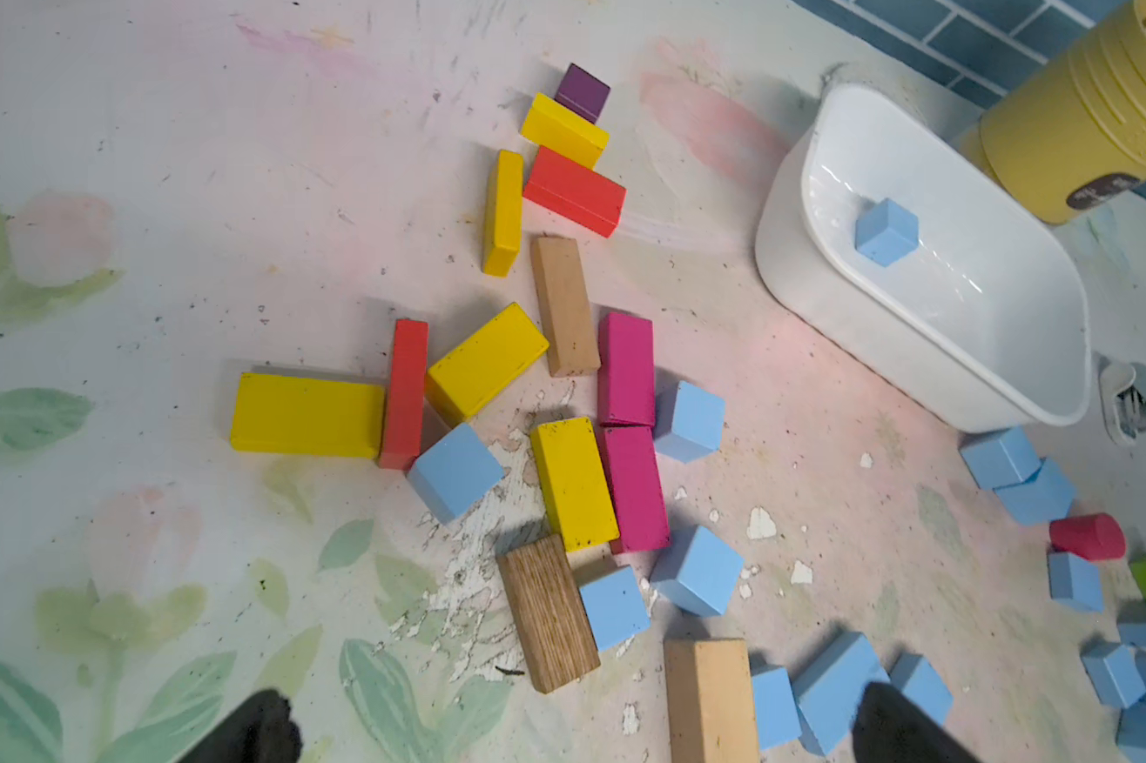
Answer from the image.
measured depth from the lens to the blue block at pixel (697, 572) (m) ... 0.279
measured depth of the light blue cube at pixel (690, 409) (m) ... 0.310
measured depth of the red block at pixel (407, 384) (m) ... 0.258
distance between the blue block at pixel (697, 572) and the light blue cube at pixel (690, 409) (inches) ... 3.0
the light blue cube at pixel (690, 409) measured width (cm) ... 3.6
